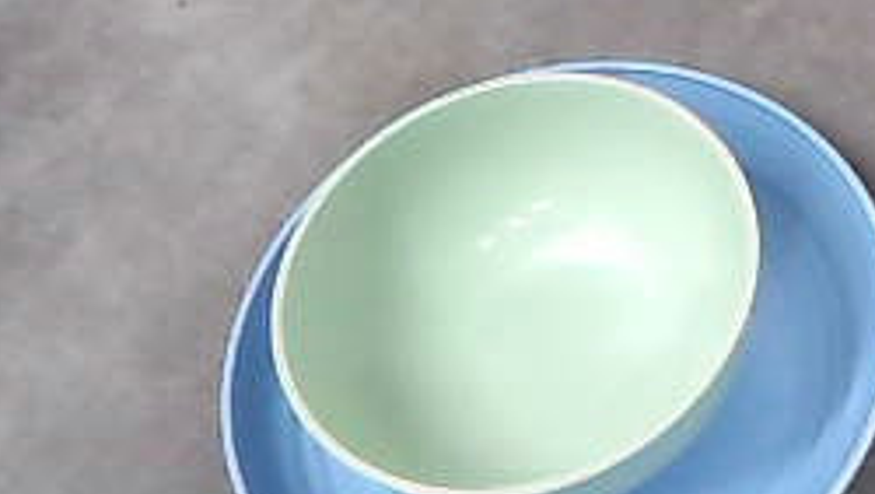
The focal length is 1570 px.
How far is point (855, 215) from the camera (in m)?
0.45
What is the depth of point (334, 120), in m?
0.55
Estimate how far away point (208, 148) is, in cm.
55.6
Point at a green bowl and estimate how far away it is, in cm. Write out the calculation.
Location: (519, 278)
Edge pixels: (278, 294), (754, 294)
Apparent size = 754 - 278 = 476 px
True size ≈ 13.3 cm
Depth = focal length × true size / apparent size = 1570 × 13.3 / 476 = 43.9 cm
